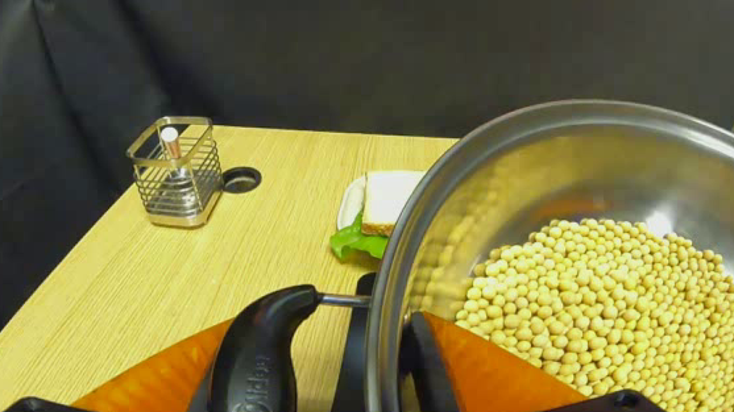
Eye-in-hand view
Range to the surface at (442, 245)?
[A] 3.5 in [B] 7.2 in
B
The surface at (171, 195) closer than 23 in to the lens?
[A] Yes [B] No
A
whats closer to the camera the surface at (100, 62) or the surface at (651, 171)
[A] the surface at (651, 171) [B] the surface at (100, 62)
A
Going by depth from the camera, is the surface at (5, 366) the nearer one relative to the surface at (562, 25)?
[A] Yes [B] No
A
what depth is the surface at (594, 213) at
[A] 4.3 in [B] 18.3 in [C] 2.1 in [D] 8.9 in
D
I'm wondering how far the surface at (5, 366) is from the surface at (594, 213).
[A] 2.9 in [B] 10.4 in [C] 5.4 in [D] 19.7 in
D
